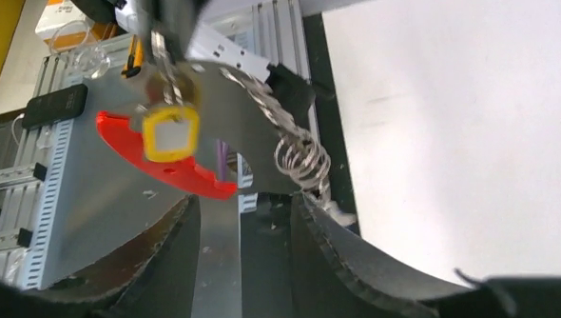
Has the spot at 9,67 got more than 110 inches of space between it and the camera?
no
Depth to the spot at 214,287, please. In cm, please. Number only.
54.9
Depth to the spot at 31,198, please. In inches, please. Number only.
27.5
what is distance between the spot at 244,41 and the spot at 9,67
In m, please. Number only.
1.992
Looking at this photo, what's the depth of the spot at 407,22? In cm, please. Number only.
67.1
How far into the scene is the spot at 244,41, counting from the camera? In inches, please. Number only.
29.0
